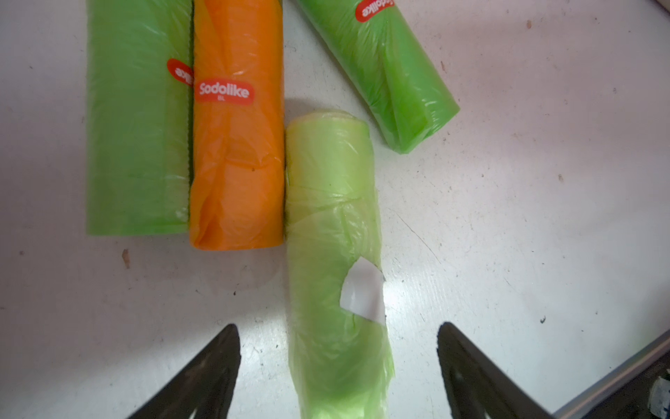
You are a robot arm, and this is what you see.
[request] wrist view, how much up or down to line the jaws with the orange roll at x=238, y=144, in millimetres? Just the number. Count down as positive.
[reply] -63
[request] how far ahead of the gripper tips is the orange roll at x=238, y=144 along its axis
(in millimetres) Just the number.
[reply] 44
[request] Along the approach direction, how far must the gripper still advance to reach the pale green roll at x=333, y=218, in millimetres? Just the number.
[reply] 32
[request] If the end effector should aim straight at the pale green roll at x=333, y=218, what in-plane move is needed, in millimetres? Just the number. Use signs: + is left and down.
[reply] 1, -34
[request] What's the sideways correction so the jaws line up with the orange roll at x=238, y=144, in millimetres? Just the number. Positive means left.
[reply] 44
